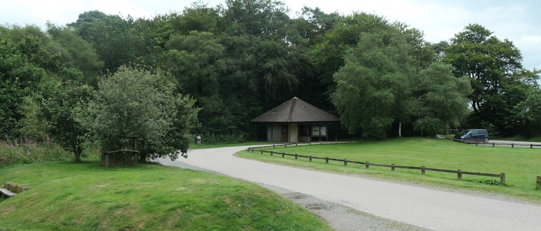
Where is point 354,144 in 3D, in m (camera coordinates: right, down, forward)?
(9.16, 3.18, 38.59)

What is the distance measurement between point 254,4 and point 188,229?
147 ft

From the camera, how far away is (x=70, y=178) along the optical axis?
40.9 feet

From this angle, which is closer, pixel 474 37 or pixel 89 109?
pixel 89 109

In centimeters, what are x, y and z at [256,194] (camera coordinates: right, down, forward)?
(-36, 205, 906)

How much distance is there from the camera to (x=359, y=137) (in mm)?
47217

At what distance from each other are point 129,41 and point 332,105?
93.2 ft

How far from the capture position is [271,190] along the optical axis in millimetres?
10626

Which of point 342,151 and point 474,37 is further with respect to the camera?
point 474,37

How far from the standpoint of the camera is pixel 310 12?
2242 inches

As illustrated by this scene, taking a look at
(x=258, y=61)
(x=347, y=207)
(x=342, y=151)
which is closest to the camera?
(x=347, y=207)

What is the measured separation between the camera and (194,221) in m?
7.87

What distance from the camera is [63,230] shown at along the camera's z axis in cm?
829

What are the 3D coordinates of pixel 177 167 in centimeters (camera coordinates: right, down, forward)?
(-465, 261, 1759)

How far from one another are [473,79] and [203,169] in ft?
143

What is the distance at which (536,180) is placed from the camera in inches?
541

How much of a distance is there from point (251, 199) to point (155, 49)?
37053 millimetres

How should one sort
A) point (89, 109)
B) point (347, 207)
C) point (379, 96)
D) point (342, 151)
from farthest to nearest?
point (379, 96) → point (342, 151) → point (89, 109) → point (347, 207)

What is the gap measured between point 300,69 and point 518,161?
30.7 meters

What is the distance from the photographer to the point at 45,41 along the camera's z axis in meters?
35.6

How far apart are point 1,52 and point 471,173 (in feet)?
103

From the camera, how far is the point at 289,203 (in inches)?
365

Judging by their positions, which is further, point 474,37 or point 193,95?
point 474,37
